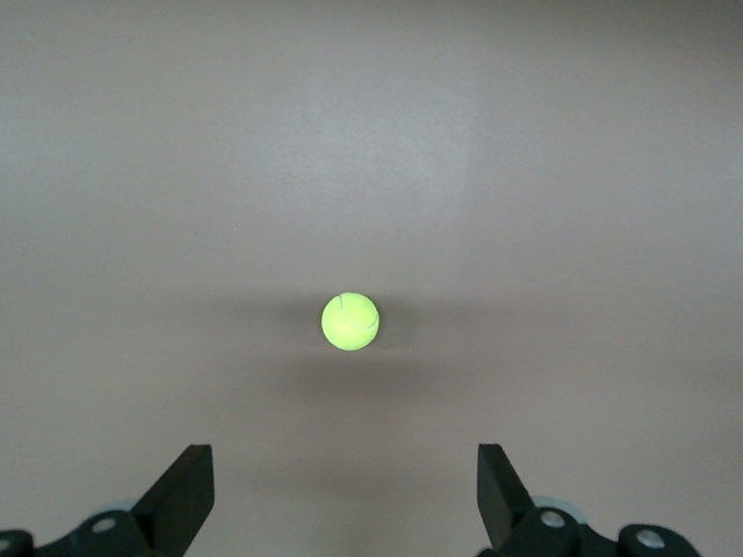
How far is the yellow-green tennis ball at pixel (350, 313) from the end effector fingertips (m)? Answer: Around 0.302 metres to the yellow-green tennis ball at pixel (350, 313).
